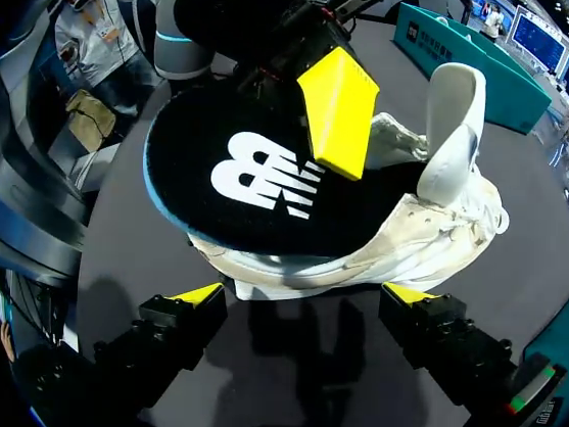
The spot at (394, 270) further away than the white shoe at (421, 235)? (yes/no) Yes.
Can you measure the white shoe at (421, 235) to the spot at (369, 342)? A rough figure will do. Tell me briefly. Just about 12 centimeters.
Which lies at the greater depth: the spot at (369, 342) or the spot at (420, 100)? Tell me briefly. It would be the spot at (420, 100).
